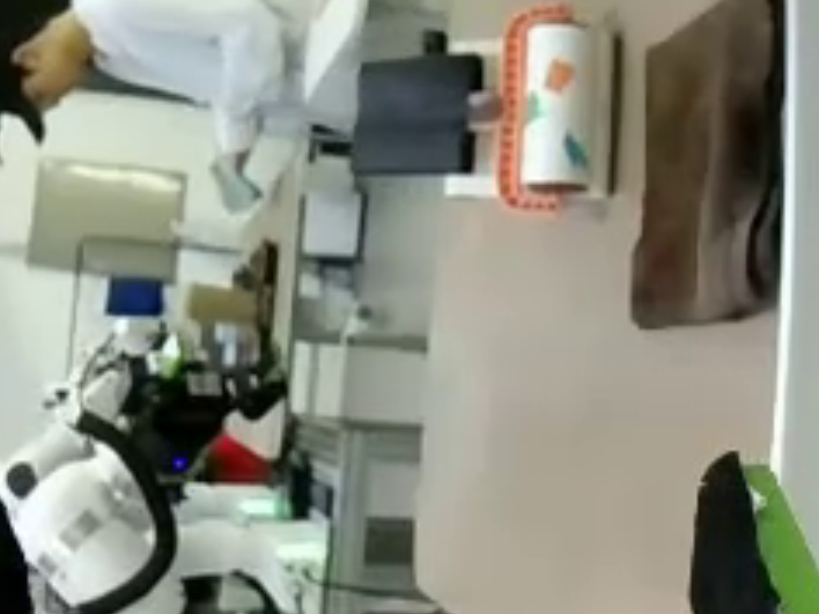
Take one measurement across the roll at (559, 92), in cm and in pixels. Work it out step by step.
Physical span ≈ 10.6 cm
Edges: (555, 190), (562, 23)
Span in the image = sqrt((562 - 555)^2 + (190 - 23)^2) = 167 px
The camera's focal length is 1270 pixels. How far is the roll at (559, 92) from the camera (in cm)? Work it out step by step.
Distance from the camera = focal length * physical span / span in the image = 1270 * 10.6 / 167 = 80.6 cm
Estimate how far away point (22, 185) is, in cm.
598.8
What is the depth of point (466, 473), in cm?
105.4
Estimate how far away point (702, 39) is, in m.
0.649
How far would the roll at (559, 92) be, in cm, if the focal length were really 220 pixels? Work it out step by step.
Distance from the camera = focal length * physical span / span in the image = 220 * 10.6 / 167 = 14.0 cm
